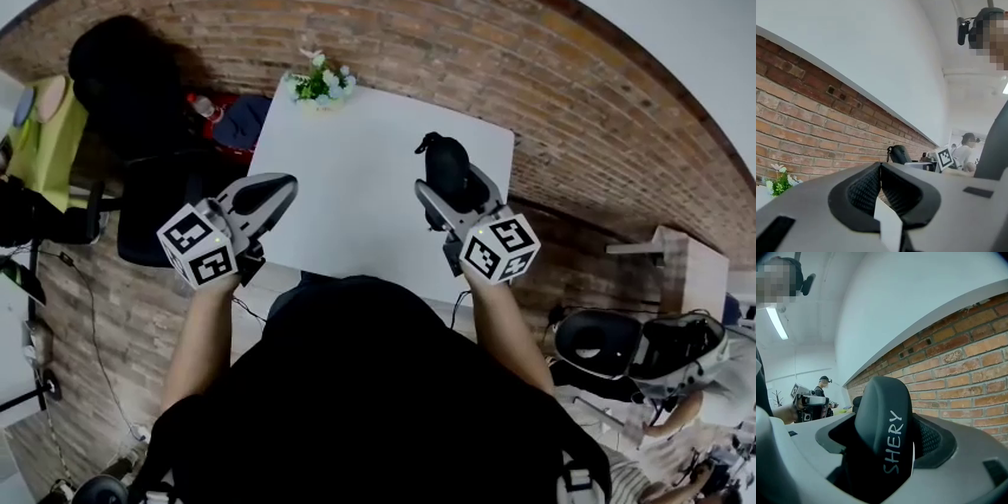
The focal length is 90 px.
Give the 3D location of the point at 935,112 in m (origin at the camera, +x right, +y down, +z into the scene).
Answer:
(0.925, -0.223, 1.447)

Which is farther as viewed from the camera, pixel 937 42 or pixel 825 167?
pixel 937 42

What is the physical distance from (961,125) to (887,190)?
148.01 inches

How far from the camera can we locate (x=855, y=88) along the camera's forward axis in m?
0.449

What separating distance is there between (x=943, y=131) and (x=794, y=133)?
3.129m

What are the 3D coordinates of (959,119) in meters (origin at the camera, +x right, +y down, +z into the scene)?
(2.685, -0.177, 2.696)

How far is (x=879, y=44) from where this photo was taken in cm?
40.9

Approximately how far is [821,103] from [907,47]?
75.5 centimetres

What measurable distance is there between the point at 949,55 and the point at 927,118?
5.156 feet

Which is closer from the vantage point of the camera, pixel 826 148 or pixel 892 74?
pixel 826 148

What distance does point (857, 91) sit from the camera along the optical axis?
492 millimetres

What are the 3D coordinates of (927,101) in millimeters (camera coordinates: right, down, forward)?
(563, -297, 1051)

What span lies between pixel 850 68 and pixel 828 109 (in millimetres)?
244

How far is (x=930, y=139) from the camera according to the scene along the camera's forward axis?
1.506m

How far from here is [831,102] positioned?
1.470ft

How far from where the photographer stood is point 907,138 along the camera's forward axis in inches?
46.28

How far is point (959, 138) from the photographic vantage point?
2943mm

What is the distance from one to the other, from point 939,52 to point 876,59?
1780mm

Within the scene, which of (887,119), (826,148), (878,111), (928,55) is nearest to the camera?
(826,148)

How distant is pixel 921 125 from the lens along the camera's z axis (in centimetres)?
105.8

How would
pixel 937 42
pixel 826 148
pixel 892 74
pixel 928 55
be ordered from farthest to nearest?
pixel 937 42 > pixel 928 55 > pixel 892 74 > pixel 826 148

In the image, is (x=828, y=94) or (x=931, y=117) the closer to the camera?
(x=828, y=94)

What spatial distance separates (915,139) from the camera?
136.6 cm
